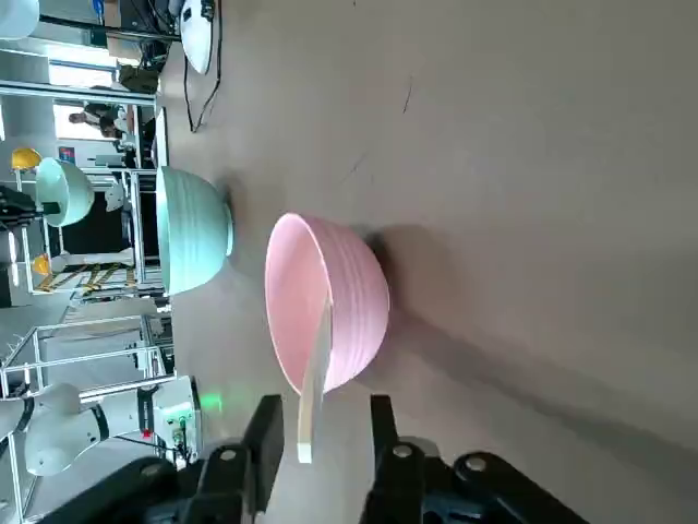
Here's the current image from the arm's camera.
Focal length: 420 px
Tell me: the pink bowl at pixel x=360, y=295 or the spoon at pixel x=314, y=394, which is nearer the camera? The spoon.
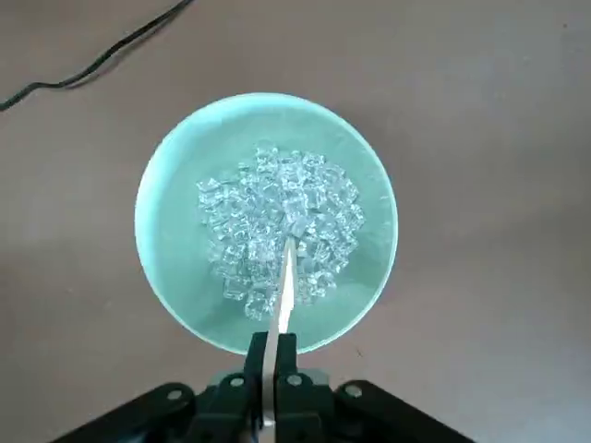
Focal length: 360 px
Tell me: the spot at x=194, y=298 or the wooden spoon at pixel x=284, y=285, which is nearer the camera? The wooden spoon at pixel x=284, y=285.
